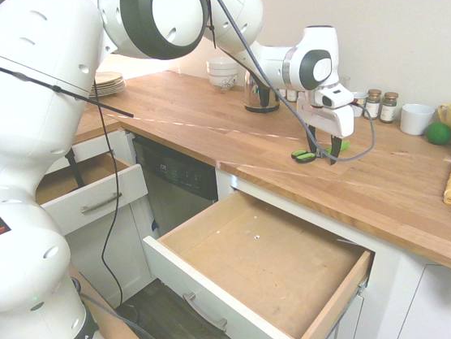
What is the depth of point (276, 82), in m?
0.717
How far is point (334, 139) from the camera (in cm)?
81.1
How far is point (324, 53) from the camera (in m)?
0.673
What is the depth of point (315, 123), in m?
0.848
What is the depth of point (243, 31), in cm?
49.6
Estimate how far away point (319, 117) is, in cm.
82.0
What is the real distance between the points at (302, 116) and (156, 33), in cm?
59.8
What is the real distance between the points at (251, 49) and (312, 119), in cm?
26.7
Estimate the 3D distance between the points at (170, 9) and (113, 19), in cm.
7.7
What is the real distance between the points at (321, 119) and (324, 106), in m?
0.053
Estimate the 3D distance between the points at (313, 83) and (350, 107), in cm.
13.2
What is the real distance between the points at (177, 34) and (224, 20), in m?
0.144
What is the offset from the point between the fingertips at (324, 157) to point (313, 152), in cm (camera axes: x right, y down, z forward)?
-2.9, -1.7, 2.5
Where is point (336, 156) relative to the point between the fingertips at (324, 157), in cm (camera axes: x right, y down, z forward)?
2.0, 0.2, -5.2
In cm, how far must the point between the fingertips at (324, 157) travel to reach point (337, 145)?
8.1
